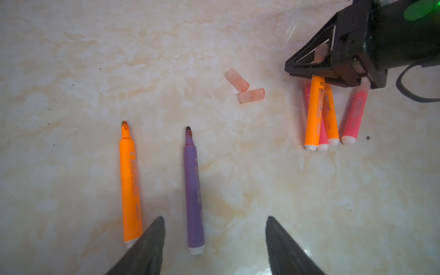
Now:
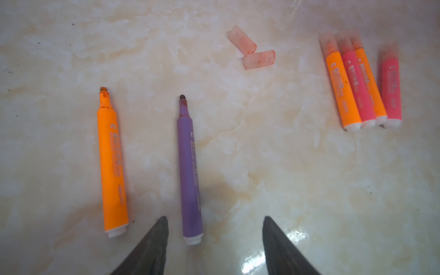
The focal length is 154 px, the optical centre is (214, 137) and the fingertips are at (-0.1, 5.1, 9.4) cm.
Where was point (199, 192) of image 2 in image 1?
[202, 209]
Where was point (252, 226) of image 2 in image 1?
[247, 239]
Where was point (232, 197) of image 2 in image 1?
[229, 214]
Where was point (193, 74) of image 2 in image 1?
[196, 108]
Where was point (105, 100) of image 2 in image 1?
[125, 131]
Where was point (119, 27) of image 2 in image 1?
[137, 70]
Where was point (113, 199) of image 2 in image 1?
[131, 216]
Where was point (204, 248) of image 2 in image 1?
[205, 258]
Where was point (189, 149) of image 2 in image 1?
[194, 172]
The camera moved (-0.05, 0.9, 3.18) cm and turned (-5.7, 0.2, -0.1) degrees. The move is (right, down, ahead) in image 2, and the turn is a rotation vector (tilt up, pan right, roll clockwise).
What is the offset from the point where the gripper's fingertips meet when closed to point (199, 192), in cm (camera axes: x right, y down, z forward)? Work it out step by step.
Match in image 1: (202, 209)
Lens distortion: small
Without the rotation = (202, 209) rotated by (5.7, -0.2, 0.1) degrees = (202, 191)
Shift in x = 202 - 199 = 3 px, too small to triangulate
Estimated depth: about 13.7 cm
Right of the camera: about -1.3 cm
Down from the camera: about 4.6 cm
From the fingertips = (right, down, depth) - fingertips = (-1.3, 4.6, 13.7) - (-0.1, 5.1, 9.4) = (-1.2, -0.5, 4.3) cm
Between the fingers? no
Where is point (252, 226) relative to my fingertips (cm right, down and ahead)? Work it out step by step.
Match in image 1: (247, 239)
Lens distortion: small
Without the rotation = (247, 239) rotated by (5.7, -0.2, 0.1) degrees = (244, 218)
Shift in x = 244 - 252 = -8 px, too small to triangulate
Estimated depth: about 13.4 cm
Right of the camera: about 3.4 cm
Down from the camera: about 7.3 cm
From the fingertips = (right, down, depth) - fingertips = (3.4, 7.3, 13.4) - (-0.1, 5.1, 9.4) = (3.5, 2.2, 4.0) cm
Between the fingers? no
